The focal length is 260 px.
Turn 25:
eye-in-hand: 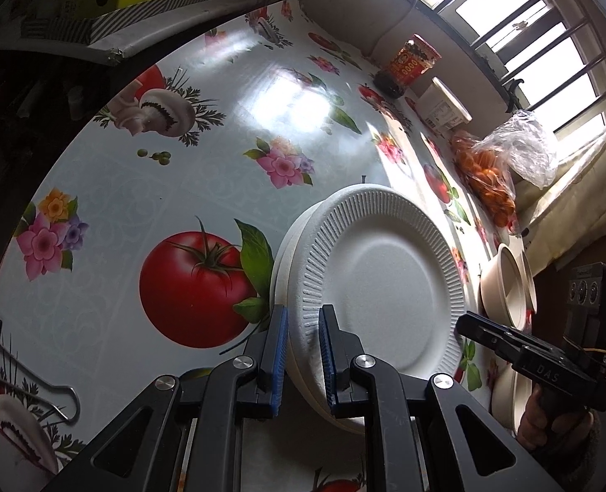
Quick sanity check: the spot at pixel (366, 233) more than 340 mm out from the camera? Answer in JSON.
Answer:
{"estimate": false}
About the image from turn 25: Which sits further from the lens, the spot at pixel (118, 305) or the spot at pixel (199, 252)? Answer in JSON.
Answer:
{"estimate": "spot at pixel (199, 252)"}
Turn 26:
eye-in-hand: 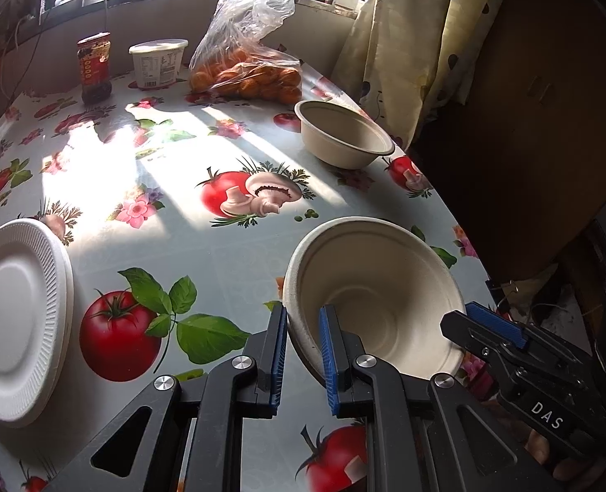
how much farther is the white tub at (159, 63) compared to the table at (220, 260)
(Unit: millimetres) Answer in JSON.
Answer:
{"estimate_mm": 122}
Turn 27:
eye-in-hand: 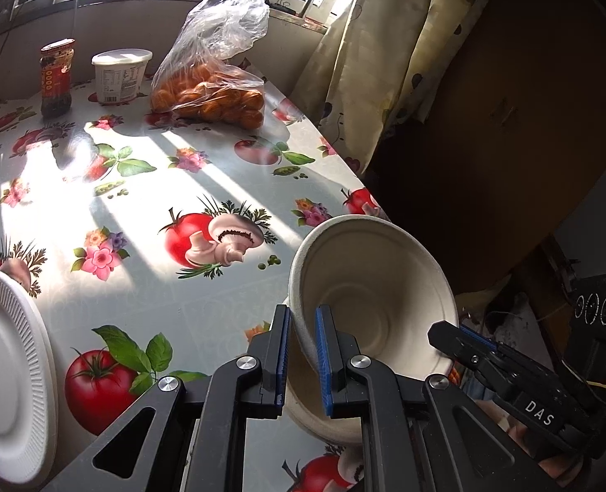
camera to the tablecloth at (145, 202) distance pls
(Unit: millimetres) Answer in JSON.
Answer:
{"estimate_mm": 228}
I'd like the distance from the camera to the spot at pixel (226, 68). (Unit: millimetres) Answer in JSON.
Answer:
{"estimate_mm": 351}
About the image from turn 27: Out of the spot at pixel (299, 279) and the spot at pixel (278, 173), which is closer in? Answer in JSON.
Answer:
{"estimate": "spot at pixel (299, 279)"}
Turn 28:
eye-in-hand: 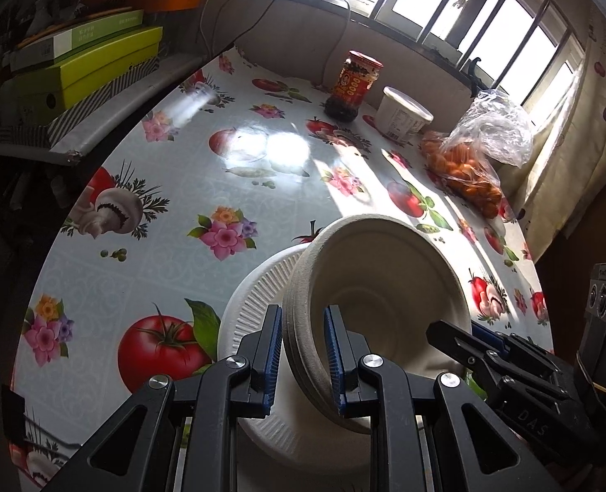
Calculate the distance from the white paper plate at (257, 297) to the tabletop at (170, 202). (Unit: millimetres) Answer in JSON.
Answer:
{"estimate_mm": 130}
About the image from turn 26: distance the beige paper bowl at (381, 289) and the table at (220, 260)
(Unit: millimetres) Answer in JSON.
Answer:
{"estimate_mm": 130}
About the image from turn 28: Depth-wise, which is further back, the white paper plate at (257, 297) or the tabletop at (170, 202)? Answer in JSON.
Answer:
{"estimate": "tabletop"}
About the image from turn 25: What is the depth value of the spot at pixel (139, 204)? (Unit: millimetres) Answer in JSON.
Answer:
{"estimate_mm": 131}
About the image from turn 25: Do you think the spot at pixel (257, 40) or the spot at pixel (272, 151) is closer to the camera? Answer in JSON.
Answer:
{"estimate": "spot at pixel (272, 151)"}
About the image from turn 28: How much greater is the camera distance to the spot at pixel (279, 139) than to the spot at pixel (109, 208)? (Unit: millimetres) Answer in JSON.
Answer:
{"estimate_mm": 142}
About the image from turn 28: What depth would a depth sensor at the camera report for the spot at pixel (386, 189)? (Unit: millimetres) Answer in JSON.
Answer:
{"estimate_mm": 344}
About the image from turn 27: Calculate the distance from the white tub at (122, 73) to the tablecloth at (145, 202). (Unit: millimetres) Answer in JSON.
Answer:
{"estimate_mm": 279}
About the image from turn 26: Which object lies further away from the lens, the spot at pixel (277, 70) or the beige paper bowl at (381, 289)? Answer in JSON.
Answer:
{"estimate": "spot at pixel (277, 70)"}
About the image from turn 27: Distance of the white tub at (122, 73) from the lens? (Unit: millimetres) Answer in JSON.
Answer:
{"estimate_mm": 269}
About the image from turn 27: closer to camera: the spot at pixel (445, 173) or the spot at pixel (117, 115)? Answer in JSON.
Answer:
{"estimate": "spot at pixel (117, 115)"}
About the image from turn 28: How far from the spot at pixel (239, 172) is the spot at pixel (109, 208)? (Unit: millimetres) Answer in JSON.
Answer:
{"estimate_mm": 143}
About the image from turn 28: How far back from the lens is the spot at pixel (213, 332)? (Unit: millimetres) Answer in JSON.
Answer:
{"estimate_mm": 166}
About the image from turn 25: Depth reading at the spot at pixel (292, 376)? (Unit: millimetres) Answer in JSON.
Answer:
{"estimate_mm": 126}
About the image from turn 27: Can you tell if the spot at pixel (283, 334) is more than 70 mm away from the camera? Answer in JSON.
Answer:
{"estimate": true}
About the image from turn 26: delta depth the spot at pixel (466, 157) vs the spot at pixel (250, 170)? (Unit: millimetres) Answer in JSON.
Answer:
{"estimate_mm": 512}
